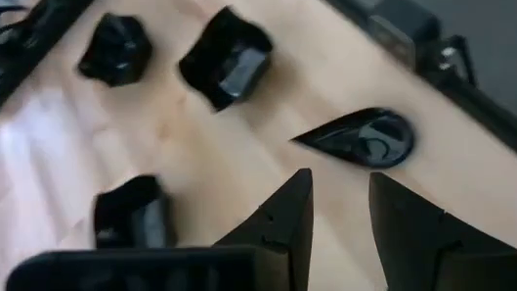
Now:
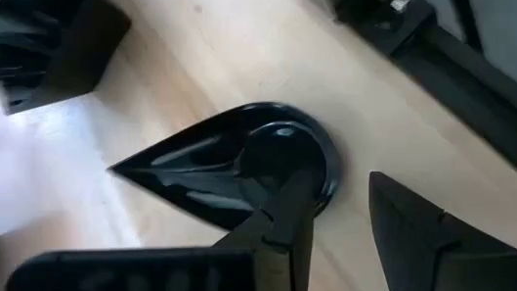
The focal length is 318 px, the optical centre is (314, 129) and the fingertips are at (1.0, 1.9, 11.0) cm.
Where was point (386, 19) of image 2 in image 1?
[433, 70]
